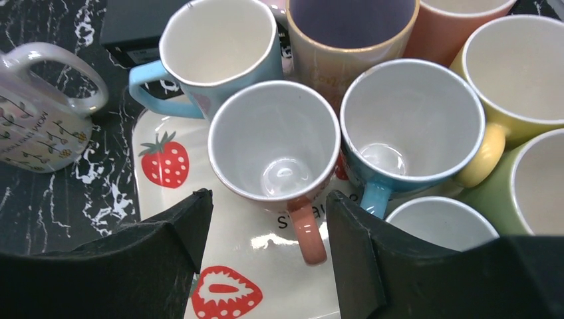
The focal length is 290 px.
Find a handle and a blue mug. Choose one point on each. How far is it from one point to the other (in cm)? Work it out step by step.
Handle: pixel (149, 72), depth ≈ 20.3 cm
Blue mug: pixel (220, 42), depth ≈ 21.6 cm
Offset in the image plane ≈ 5.4 cm
Depth offset = 21.6 - 20.3 = 1.3 cm
Distance = sqrt(offset in the image plane^2 + depth offset^2) = sqrt(5.4^2 + 1.3^2) = 5.6 cm
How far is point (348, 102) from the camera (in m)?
0.18
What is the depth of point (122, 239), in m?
0.08
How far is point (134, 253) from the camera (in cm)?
7.2
